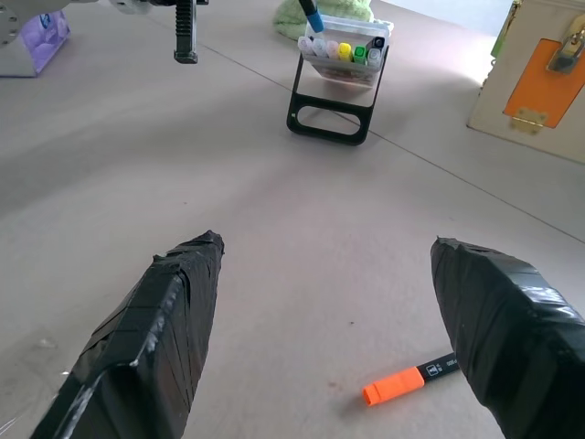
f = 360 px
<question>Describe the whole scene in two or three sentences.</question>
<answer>Two black, tape-wrapped gripper fingers reach over a pale surface, with an orange and black marker lying near the right one. Further back there is a clear container of markers with a black frame in front of it and something green and fluffy behind it. A beige box with an orange panel and metal latch is at the upper right, and part of another robot arm and a purple item are at the upper left.</answer>
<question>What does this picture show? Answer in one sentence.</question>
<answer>It shows a robot gripper's view of a pale work surface with a loose orange marker, a container of markers and a box with a latch.</answer>
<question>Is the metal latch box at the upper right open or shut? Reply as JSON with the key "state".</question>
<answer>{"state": "shut"}</answer>
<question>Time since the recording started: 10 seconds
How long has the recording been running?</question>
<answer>The recording has been running for 10 seconds.</answer>
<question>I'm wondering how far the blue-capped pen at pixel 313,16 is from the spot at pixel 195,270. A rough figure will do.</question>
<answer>roughly 271 millimetres</answer>
